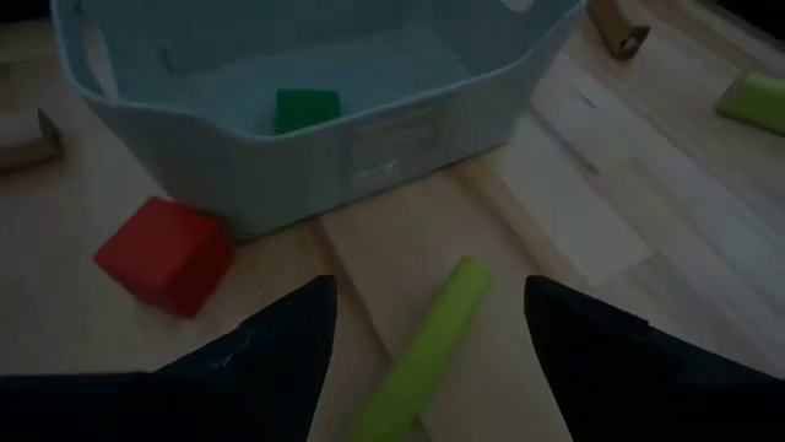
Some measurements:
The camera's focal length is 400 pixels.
Operator: Hit the red cube located at x=167, y=255 from its left side, as seen in the image: would it move toward the picture's middle?
Robot: Yes.
Operator: Should a hand pushing the small green cube located at x=307, y=106 toward the gripper rest on its left side, camera's view?
Robot: Yes.
Operator: To swap the red cube located at x=167, y=255 and the small green cube located at x=307, y=106, which way should someone at the camera slide the red cube located at x=167, y=255, left or right?
Robot: Right.
